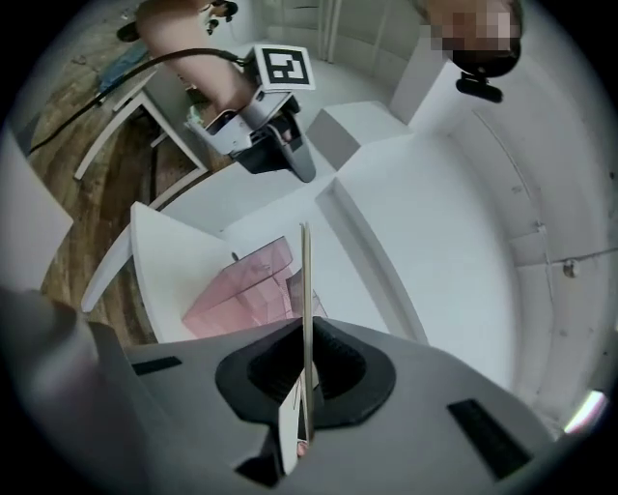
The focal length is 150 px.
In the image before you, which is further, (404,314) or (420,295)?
(404,314)

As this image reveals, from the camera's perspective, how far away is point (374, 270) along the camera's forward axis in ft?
2.96

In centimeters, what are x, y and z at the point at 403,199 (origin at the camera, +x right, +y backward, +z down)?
(60.3, -84.0, -30.1)

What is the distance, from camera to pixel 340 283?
88.1 cm

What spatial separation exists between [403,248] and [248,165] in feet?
2.86

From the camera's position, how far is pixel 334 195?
38.89 inches

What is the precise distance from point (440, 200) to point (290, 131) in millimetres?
1239

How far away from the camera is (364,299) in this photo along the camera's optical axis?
34.16 inches

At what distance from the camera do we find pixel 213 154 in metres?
1.07

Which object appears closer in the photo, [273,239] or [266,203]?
[266,203]

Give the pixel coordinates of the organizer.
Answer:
(238, 289)

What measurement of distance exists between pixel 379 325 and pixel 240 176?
1304mm

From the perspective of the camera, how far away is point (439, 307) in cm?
72.0

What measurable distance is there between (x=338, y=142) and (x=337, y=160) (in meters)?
0.11

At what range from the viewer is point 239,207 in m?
0.76

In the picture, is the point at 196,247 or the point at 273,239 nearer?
the point at 196,247

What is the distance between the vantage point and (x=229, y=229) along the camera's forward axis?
76.6 cm

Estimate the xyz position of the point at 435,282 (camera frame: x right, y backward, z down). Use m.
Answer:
(0.789, -0.749, 0.237)

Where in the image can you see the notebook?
(305, 281)
